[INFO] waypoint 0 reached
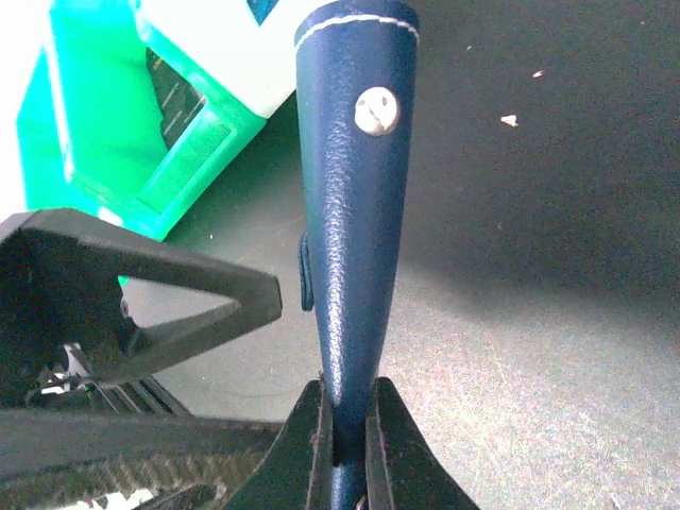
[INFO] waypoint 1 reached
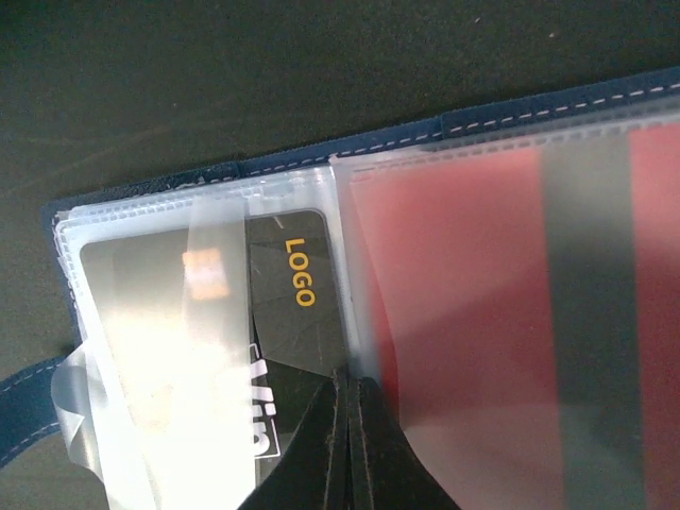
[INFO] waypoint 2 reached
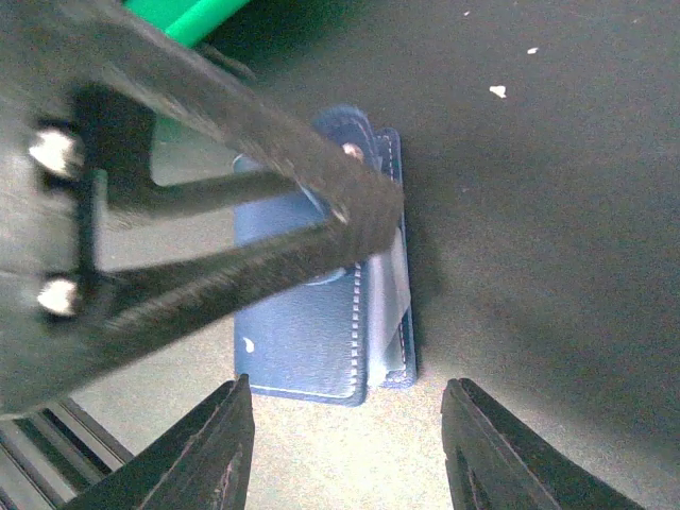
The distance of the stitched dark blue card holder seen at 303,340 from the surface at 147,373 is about 136 mm.
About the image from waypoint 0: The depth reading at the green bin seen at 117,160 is 274 mm.
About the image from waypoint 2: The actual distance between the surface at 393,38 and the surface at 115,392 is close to 233 mm.
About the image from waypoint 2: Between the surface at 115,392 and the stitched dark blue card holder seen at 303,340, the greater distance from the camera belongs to the surface at 115,392.
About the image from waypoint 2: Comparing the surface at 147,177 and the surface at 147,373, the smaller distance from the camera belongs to the surface at 147,177.
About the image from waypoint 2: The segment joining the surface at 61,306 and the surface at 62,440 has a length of 245 mm.
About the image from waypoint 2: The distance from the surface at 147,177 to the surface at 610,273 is 157 mm.
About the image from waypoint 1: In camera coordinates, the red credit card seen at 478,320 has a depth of 80 mm.
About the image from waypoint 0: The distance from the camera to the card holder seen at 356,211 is 66 mm.
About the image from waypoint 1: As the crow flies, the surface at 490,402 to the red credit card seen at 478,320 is 18 mm.
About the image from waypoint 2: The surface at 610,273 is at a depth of 135 mm.
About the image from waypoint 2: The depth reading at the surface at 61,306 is 64 mm.
